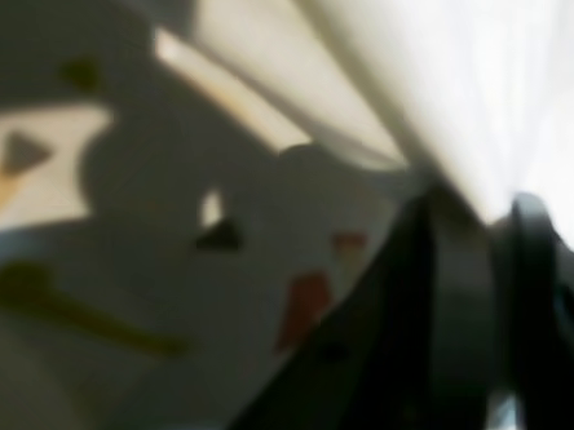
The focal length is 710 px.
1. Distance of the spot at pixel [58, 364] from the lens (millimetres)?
approximately 119 millimetres
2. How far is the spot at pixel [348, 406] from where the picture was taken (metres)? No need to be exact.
approximately 0.07 metres
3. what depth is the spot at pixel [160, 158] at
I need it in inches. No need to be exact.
approximately 5 inches
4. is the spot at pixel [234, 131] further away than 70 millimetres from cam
yep
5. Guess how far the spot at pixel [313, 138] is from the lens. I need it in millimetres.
approximately 120 millimetres
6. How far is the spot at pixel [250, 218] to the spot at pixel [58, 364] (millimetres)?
approximately 36 millimetres
